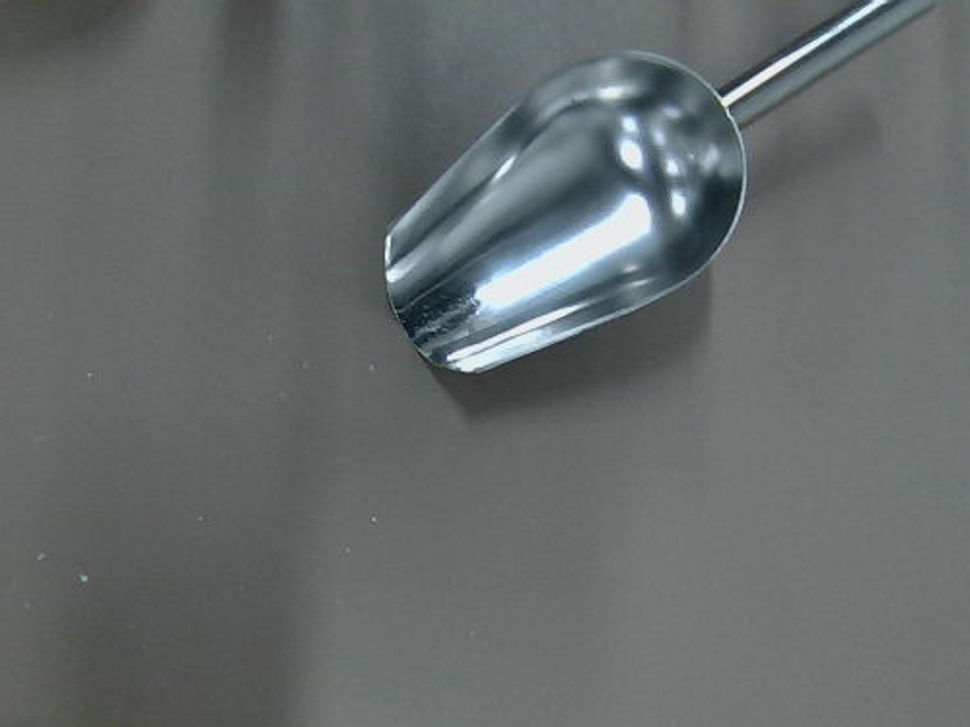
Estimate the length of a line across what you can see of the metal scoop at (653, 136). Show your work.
Physical size ≈ 8.7 cm
Opposite edges: (613, 56), (714, 257)
Size in pixels = √((714 − 613)² + (257 − 56)²) = 225 px
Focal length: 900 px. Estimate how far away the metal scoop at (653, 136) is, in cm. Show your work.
Depth = focal length × physical size / size in pixels = 900 × 8.7 / 225 = 34.8 cm
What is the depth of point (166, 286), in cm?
37.5
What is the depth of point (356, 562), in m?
0.368
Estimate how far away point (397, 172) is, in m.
0.384
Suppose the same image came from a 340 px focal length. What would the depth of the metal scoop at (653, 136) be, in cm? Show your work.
Depth = focal length × physical size / size in pixels = 340 × 8.7 / 225 = 13.1 cm
